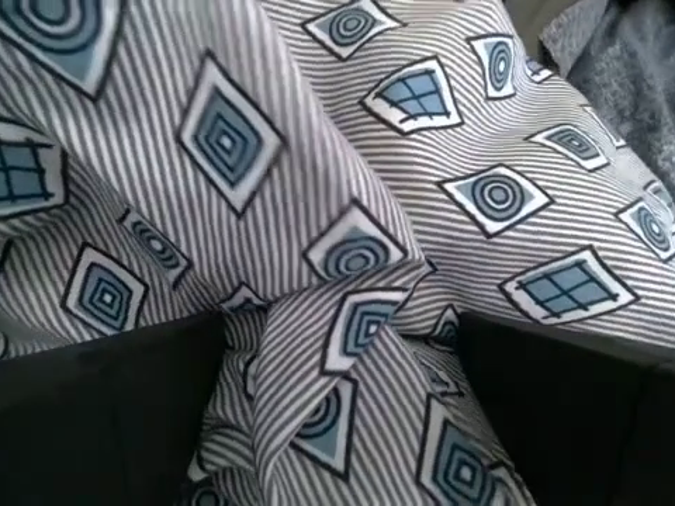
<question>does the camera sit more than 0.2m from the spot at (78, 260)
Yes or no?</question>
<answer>no</answer>
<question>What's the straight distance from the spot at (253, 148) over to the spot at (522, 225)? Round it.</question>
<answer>~6cm</answer>
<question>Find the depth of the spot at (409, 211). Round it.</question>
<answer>~9cm</answer>
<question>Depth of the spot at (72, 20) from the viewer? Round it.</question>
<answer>~7cm</answer>
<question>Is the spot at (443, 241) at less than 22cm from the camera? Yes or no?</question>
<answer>yes</answer>
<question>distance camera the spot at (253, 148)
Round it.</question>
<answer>~8cm</answer>
